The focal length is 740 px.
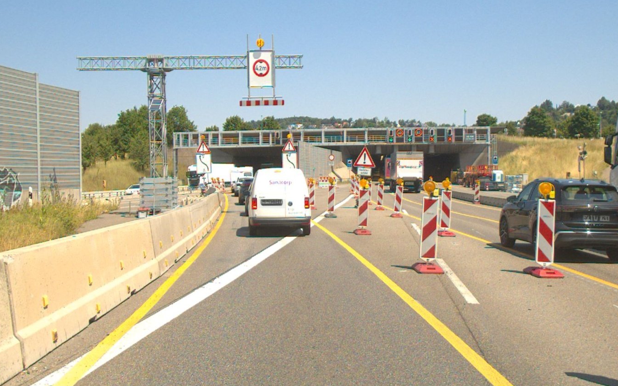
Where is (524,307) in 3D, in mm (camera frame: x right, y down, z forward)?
(2653, 1353, 9143)

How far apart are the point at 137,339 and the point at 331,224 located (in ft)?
58.9

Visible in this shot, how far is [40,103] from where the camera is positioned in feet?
110

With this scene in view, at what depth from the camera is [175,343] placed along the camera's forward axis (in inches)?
276

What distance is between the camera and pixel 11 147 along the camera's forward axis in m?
31.2

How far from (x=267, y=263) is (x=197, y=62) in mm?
21411

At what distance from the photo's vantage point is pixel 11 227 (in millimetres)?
19407

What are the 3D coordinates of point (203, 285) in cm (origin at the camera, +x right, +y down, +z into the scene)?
(-155, 129, 1089)

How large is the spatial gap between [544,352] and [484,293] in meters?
3.56

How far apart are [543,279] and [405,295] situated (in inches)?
122

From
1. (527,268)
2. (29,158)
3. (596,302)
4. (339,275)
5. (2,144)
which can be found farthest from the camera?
(29,158)

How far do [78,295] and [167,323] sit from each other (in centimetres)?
99

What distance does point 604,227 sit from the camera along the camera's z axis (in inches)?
499

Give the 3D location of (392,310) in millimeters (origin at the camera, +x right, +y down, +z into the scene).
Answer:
(1004, 1348, 8896)

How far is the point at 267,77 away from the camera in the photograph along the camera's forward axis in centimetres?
3330

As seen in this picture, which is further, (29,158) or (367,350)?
(29,158)

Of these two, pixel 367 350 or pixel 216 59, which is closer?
pixel 367 350

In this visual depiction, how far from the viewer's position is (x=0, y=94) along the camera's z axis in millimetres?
30492

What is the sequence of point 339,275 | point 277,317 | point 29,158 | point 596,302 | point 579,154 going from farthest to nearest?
point 579,154 → point 29,158 → point 339,275 → point 596,302 → point 277,317

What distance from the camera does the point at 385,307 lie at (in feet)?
29.8

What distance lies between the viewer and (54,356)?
648cm

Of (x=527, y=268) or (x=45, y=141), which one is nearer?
(x=527, y=268)

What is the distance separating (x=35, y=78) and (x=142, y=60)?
4.96 m
